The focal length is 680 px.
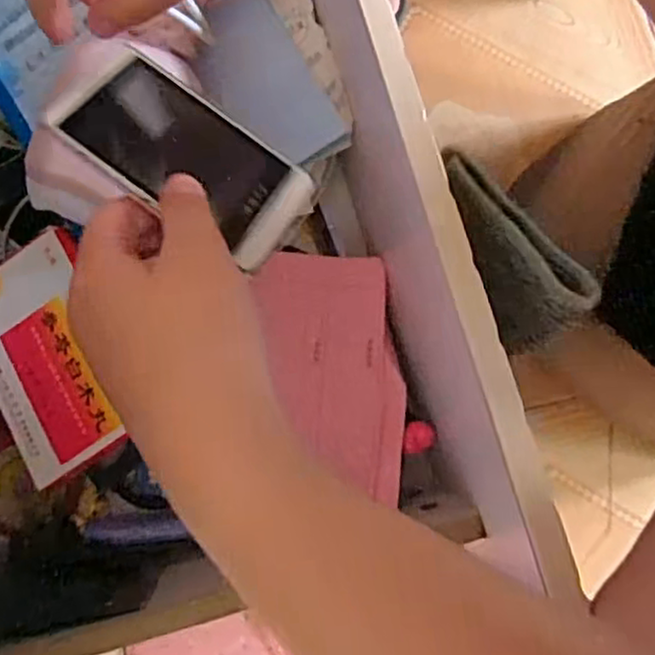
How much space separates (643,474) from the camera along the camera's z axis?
724 mm

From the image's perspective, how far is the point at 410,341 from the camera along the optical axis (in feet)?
1.435

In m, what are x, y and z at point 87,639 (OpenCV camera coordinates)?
(-0.120, 0.149, 0.365)

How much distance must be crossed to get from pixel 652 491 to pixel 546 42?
45.8 cm

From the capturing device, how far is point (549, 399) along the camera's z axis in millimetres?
732

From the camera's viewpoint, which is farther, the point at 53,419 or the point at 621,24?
the point at 621,24

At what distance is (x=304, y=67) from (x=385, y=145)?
0.071 meters

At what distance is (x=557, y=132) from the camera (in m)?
0.713

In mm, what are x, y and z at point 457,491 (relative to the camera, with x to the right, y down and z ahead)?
(69, 84, 405)

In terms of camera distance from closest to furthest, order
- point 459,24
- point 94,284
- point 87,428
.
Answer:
point 94,284, point 87,428, point 459,24

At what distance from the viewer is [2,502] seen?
42.2cm

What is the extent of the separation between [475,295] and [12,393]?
0.870 ft

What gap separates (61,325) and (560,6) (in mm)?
620

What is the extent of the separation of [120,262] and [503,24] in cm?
61.9

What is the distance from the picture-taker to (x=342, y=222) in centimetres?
45.6

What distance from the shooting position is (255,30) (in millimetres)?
390

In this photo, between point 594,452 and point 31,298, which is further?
point 594,452

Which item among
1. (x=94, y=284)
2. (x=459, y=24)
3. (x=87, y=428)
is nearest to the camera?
(x=94, y=284)

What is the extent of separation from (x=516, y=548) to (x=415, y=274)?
0.155 metres

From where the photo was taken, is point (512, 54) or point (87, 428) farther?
point (512, 54)

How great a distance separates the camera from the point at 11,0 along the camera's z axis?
368 mm

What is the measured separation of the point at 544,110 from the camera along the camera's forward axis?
0.714 metres

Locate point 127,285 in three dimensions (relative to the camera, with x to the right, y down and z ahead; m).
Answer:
(-0.072, -0.015, 0.241)
